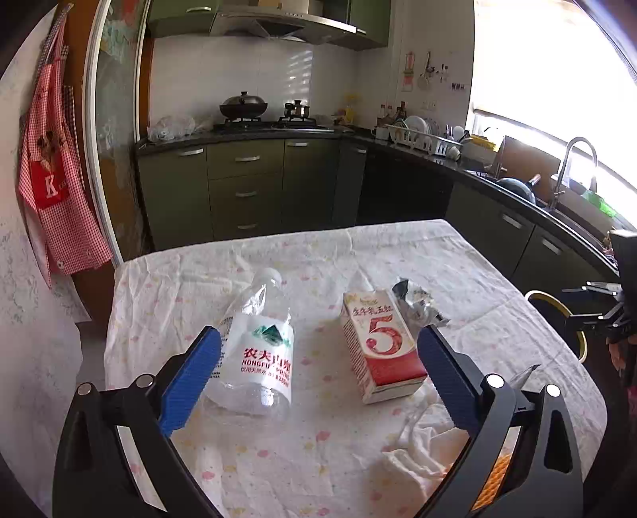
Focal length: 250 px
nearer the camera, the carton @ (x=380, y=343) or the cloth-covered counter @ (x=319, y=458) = the cloth-covered counter
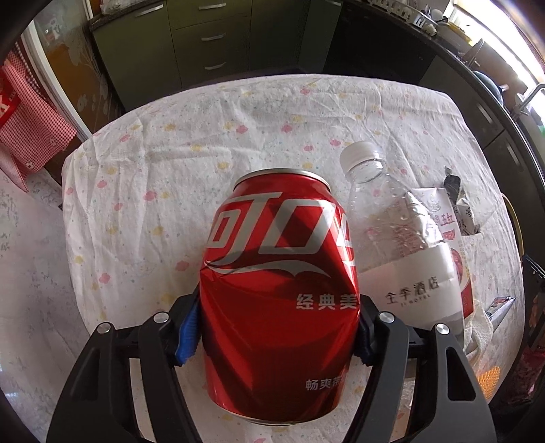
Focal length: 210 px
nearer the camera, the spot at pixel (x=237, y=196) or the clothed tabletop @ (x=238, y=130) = the spot at pixel (x=237, y=196)
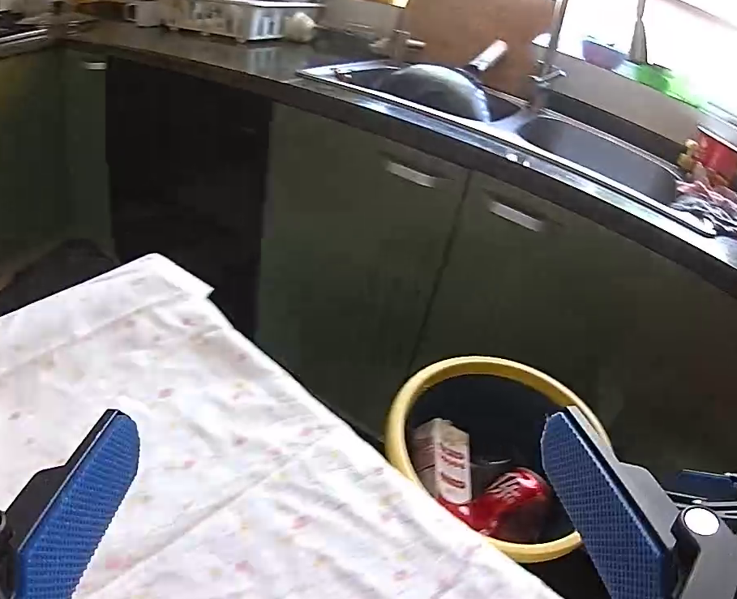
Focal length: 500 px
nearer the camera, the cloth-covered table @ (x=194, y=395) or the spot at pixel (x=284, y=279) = the cloth-covered table @ (x=194, y=395)
